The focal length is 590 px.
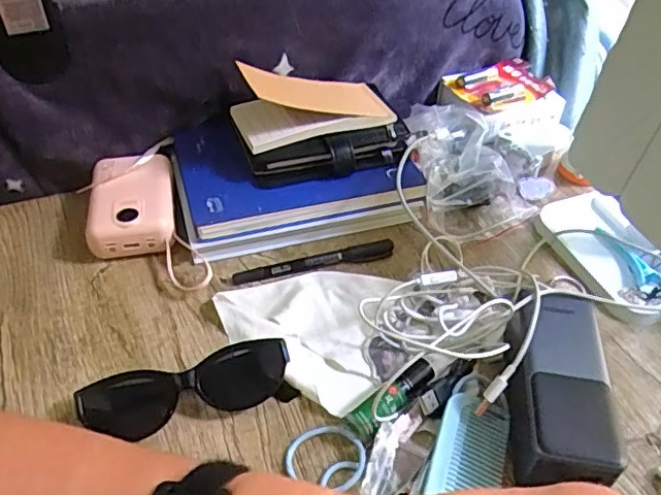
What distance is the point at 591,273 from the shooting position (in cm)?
50.6

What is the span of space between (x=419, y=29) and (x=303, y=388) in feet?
1.289

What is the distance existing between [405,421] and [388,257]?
161 mm

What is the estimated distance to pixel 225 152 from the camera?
1.793 feet

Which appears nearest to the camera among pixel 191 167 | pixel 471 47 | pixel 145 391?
pixel 145 391

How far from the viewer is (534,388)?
36.9 centimetres

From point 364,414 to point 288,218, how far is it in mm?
187

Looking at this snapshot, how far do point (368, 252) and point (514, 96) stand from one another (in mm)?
265

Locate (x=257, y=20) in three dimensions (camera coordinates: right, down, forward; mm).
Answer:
(-67, -207, 530)

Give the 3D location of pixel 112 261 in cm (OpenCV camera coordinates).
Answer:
(-18.2, 1.1, 49.9)

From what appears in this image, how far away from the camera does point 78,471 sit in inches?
11.51

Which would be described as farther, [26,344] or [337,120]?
[337,120]

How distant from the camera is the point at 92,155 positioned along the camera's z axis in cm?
53.4

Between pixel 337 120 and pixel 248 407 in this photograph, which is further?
pixel 337 120

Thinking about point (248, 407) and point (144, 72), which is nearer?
point (248, 407)

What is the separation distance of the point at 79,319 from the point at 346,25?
0.354m

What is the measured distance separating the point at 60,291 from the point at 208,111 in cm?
20.6

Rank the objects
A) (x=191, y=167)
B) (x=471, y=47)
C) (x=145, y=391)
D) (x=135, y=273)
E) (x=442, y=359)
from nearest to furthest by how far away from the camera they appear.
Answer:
(x=145, y=391)
(x=442, y=359)
(x=135, y=273)
(x=191, y=167)
(x=471, y=47)

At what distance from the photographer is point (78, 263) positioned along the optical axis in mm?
497

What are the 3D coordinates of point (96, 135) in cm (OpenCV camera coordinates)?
(-20.9, -10.0, 52.6)

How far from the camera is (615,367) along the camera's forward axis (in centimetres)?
43.7

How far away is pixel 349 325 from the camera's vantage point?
45.8 cm

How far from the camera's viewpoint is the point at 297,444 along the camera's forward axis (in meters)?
0.388
